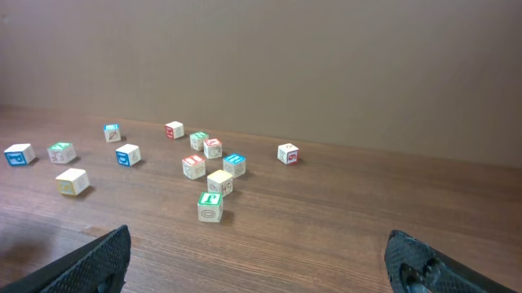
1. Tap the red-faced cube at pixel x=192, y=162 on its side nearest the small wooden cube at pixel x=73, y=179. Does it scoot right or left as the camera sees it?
Right
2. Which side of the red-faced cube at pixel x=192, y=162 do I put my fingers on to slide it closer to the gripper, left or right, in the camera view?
Left
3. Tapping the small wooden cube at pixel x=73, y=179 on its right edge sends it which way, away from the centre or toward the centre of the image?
Away from the centre
